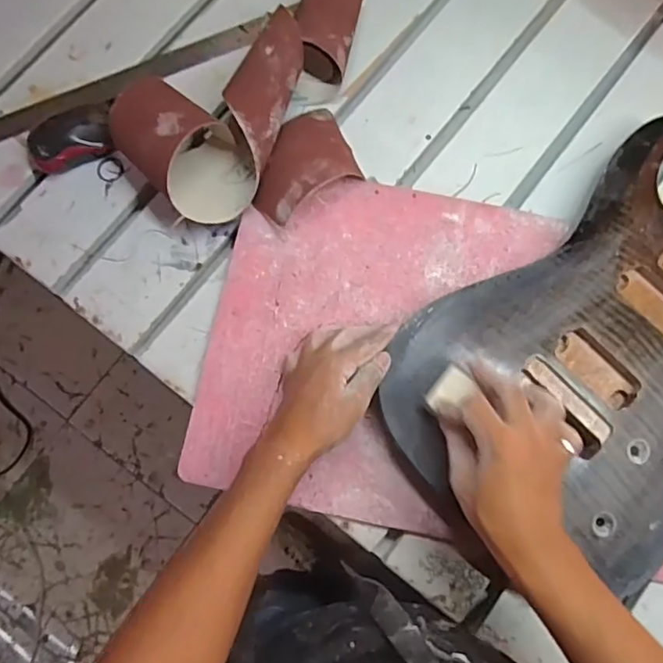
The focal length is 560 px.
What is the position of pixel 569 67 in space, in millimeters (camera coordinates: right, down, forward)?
(267, -296, 629)

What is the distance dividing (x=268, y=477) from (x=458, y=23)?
53.5 centimetres

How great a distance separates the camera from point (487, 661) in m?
0.464

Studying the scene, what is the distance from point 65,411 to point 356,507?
1052mm

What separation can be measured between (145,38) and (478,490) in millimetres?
589

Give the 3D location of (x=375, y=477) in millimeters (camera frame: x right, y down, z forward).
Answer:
(42, 139, 533)

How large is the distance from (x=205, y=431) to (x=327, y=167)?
0.285 metres

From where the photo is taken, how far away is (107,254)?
58.4cm

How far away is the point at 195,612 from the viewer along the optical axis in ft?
1.191

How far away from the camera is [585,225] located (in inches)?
21.34

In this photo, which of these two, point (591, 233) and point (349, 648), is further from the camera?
point (591, 233)

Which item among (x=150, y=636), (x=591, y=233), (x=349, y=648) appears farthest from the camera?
(x=591, y=233)

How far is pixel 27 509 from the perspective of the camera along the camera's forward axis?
1.303m

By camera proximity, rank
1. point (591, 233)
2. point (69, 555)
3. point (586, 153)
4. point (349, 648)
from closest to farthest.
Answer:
point (349, 648) < point (591, 233) < point (586, 153) < point (69, 555)

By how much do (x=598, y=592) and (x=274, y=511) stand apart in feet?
0.771

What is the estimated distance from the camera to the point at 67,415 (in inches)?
52.99

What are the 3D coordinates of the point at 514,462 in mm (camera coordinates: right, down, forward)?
(138, 99, 420)

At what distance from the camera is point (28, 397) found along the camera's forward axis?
1344 millimetres

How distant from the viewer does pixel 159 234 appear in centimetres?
58.6

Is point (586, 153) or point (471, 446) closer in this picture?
point (471, 446)

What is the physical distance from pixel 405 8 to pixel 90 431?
112.7 centimetres

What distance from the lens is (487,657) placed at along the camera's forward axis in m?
0.471

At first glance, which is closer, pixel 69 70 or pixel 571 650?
pixel 571 650
